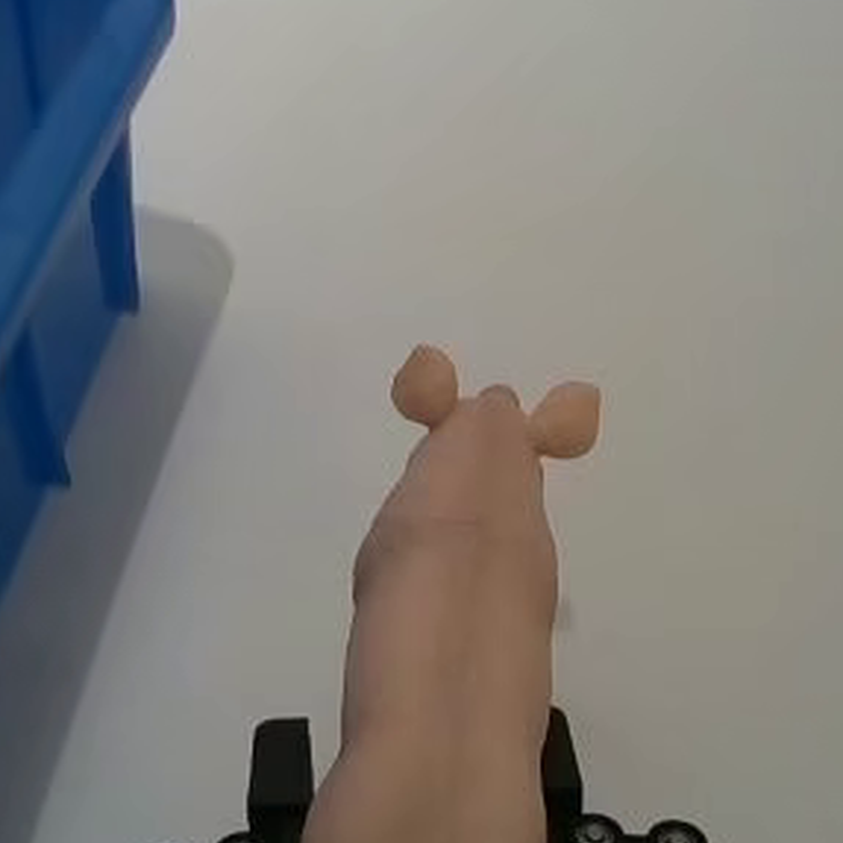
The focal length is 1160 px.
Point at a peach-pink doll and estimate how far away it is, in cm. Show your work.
Location: (442, 665)
Edge pixels: (348, 647), (550, 685)
Size in pixels = sqrt((550 - 348)^2 + (685 - 647)^2) = 206 px
Actual size: about 2.7 cm
Depth = focal length * actual size / size in pixels = 1160 * 2.7 / 206 = 15.2 cm
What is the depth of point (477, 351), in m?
0.26
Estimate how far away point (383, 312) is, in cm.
26.3
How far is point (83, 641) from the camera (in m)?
0.21
